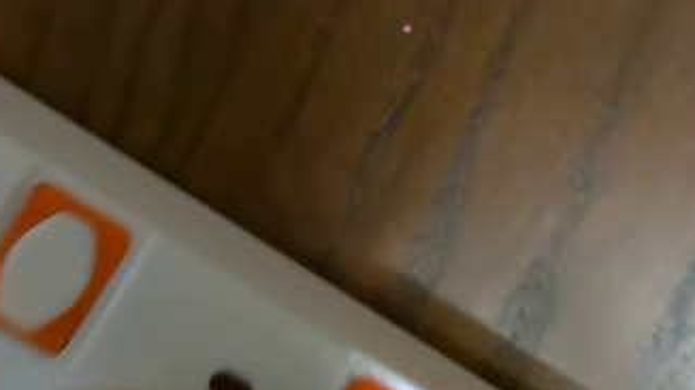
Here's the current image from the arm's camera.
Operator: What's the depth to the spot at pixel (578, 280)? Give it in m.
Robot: 0.115 m.
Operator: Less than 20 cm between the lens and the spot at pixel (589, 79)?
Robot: Yes.
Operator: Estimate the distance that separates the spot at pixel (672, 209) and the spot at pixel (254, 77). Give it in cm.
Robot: 6.9 cm.
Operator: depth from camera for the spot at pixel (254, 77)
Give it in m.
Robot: 0.110 m.
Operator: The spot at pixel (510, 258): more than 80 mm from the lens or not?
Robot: Yes.
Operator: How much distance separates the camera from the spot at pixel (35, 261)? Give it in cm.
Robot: 9.8 cm.
